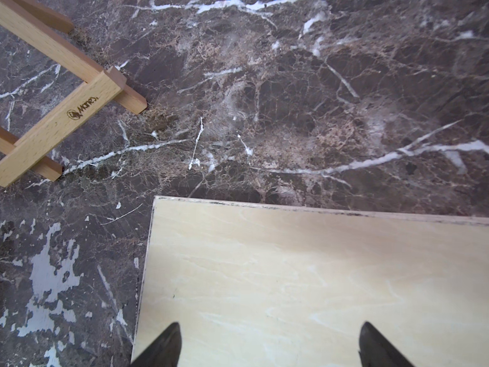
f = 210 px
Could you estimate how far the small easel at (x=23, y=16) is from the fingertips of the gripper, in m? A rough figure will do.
About 0.28 meters.
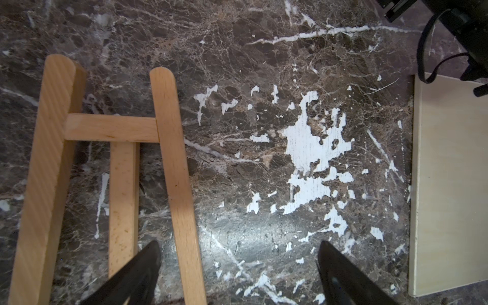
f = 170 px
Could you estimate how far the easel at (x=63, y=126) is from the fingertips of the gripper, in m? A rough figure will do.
About 0.15 meters.
